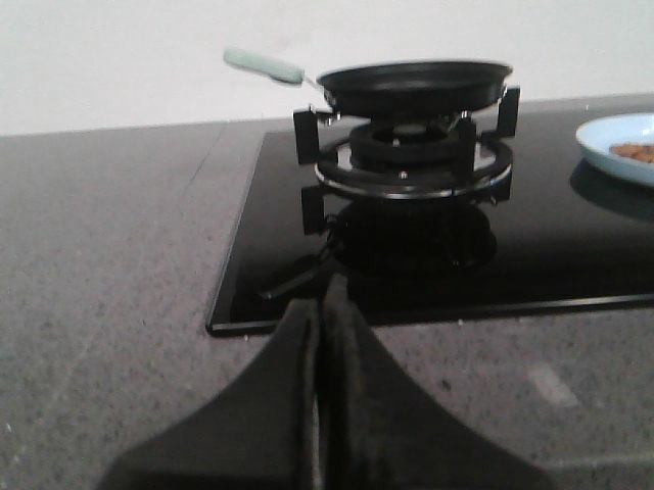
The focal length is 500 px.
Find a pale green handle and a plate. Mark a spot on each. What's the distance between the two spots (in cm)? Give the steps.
Pale green handle: pixel (284, 71), depth ≈ 37.9 cm
Plate: pixel (627, 128), depth ≈ 48.5 cm
Difference across the image ≈ 32.1 cm
Depth difference = 48.5 - 37.9 = 10.6 cm
Distance = √(difference across the image² + depth difference²) = √(32.1² + 10.6²) = 33.8 cm
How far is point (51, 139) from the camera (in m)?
0.67
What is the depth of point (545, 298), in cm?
26.1
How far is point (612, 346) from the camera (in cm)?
23.0
